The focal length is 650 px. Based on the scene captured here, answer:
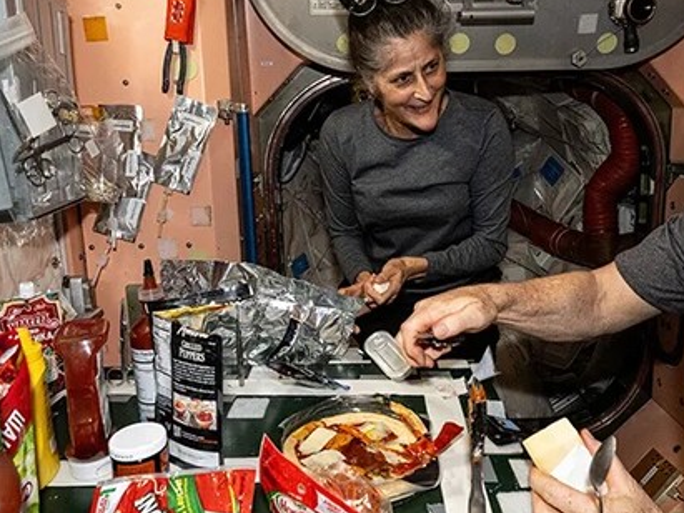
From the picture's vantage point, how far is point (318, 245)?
3024mm

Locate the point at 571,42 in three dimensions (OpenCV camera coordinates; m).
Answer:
(0.73, -0.68, 2.06)

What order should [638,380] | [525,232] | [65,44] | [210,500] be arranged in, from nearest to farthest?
[210,500], [65,44], [638,380], [525,232]

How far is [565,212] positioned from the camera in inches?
114

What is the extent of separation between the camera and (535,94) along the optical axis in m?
2.94

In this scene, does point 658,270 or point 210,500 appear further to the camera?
point 658,270

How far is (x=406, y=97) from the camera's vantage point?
1.72 m

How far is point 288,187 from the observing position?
9.82 ft

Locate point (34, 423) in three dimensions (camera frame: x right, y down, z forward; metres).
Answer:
(-0.43, 0.24, 0.94)

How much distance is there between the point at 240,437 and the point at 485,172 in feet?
3.64

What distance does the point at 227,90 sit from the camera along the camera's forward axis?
6.00ft

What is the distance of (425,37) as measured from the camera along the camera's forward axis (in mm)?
1654

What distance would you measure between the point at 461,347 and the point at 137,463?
109cm

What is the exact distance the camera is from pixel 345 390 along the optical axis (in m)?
1.25

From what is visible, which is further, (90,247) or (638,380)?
(638,380)

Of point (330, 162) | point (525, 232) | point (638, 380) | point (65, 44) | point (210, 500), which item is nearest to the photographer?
point (210, 500)

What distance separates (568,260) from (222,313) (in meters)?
1.96

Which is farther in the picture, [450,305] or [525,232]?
[525,232]

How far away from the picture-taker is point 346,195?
1.97m

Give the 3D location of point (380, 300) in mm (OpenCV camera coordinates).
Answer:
(95, 108, 1590)

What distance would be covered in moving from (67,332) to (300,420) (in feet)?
1.28

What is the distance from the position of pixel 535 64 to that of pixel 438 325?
1.27 metres

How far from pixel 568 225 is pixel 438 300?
6.28 ft
